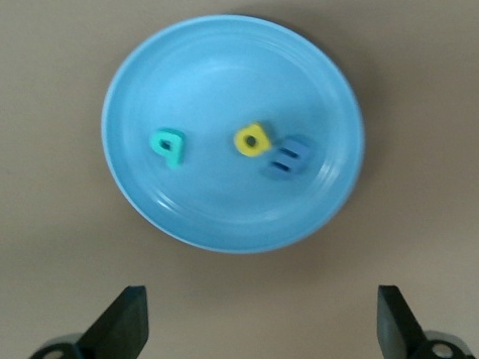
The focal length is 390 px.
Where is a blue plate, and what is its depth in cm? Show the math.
Location: (212, 76)
Endpoints: (102, 134), (362, 134)
Size in pixels = 362 - 102 = 260 px
Actual size ≈ 19.6 cm
Distance = focal length · actual size / size in pixels = 390 · 19.6 / 260 = 29.4 cm
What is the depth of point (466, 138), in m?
0.33
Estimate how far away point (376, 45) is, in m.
0.30
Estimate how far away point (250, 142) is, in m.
0.32
